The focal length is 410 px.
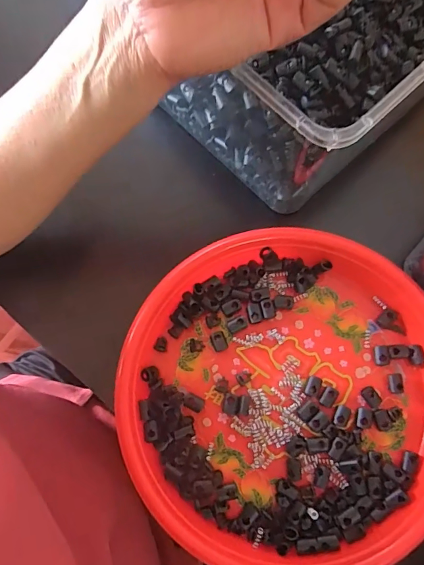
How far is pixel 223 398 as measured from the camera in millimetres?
304

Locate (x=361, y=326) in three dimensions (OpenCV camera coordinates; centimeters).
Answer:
(11.7, 3.6, 32.2)

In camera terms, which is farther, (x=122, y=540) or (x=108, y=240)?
(x=108, y=240)

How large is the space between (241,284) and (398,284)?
0.392ft

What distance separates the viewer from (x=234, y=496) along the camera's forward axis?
28.1cm

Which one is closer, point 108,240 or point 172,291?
point 172,291

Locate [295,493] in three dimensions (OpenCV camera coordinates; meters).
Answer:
(0.059, 0.148, 0.280)

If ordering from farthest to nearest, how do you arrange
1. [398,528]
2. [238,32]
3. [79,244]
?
[79,244] → [398,528] → [238,32]

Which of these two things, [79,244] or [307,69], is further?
[79,244]

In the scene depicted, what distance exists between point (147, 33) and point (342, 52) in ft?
0.610

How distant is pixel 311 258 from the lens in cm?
32.9

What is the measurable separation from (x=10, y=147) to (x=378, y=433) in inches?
12.15

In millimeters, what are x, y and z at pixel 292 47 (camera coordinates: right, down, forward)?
(58, -168, 311)

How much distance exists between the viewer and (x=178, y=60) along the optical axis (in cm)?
19.6

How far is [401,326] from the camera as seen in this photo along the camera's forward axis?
320 millimetres

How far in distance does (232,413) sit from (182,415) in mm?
37

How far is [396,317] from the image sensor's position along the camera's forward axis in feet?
1.049

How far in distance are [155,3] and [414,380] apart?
0.292 meters

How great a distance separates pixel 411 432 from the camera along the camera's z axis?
0.981ft

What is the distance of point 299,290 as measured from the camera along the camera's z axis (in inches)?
12.84

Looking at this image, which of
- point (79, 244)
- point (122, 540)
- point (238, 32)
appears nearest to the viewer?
point (238, 32)

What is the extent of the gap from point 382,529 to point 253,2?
31.8 cm

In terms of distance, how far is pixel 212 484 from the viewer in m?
0.285
